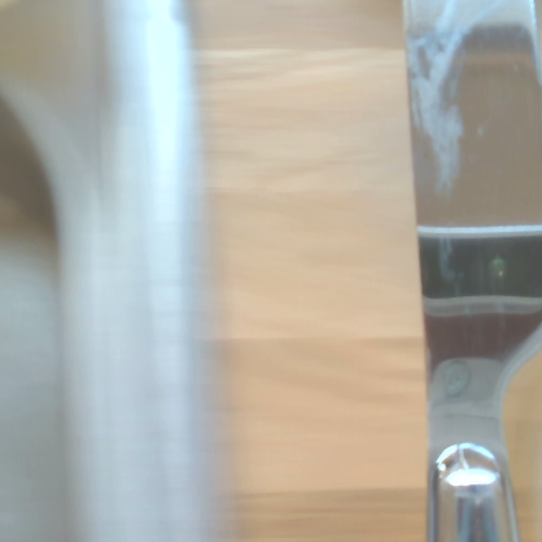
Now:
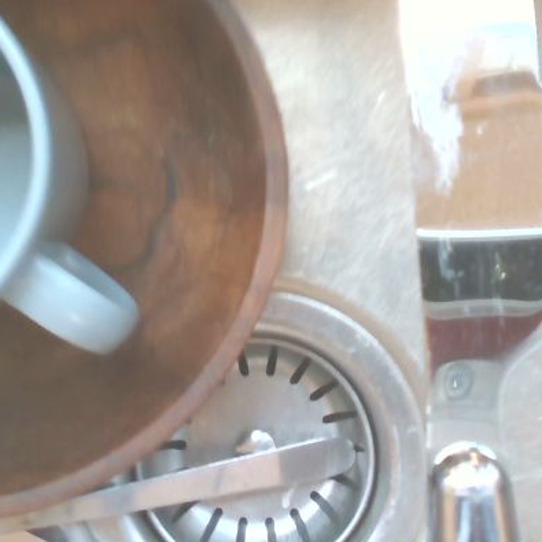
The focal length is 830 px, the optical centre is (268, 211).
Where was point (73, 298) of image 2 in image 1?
out of view
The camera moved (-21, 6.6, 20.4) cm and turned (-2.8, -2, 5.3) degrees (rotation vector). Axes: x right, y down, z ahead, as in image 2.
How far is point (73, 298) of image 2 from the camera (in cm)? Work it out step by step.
Match in image 1: out of view, so can't triangulate
Depth ≈ 20.0 cm
